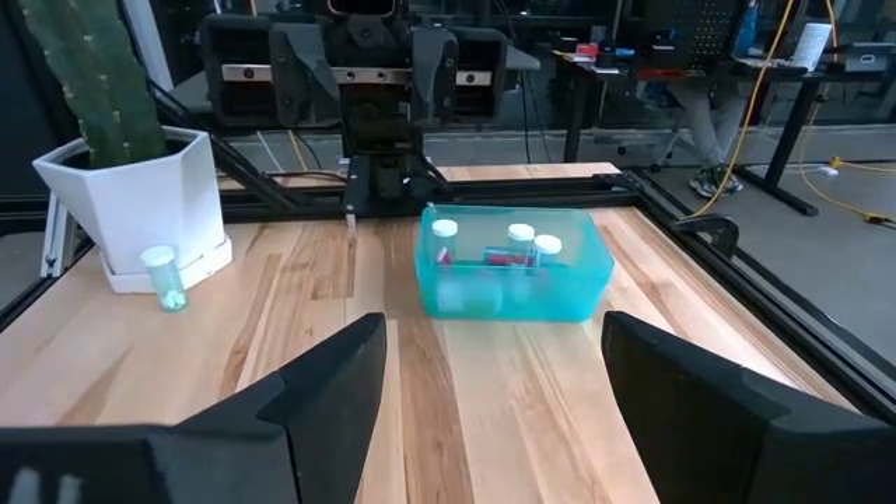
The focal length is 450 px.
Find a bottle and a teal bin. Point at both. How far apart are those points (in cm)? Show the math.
Bottle: at (157, 258), depth ≈ 40.1 cm
Teal bin: at (480, 286), depth ≈ 41.4 cm
Offset in the image plane ≈ 29.1 cm
Depth offset = 41.4 − 40.1 = 1.3 cm
Straight-line distance = √(offset in the image plane² + depth offset²) = √(29.1² + 1.3²) = 29.1 cm
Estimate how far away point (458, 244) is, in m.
0.50
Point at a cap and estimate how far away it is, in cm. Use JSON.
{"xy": [443, 226], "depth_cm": 47.1}
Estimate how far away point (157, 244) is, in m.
0.43
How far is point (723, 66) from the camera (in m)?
2.15
